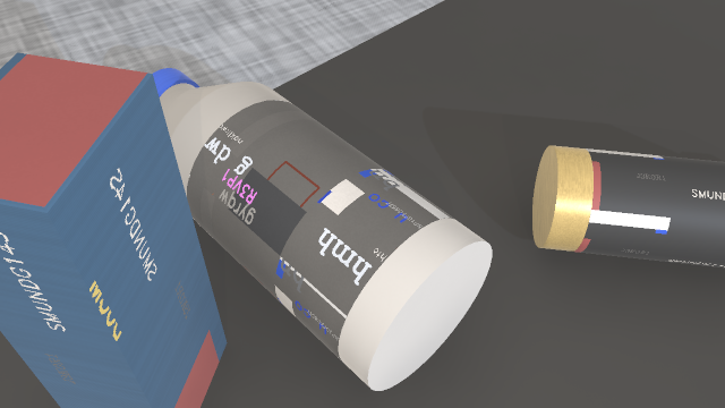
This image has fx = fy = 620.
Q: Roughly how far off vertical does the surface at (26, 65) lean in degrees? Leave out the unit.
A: 90
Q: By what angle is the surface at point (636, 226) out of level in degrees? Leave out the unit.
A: 65
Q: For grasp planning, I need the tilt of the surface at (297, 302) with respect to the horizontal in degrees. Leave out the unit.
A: 83
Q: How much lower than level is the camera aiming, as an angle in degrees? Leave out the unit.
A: 48
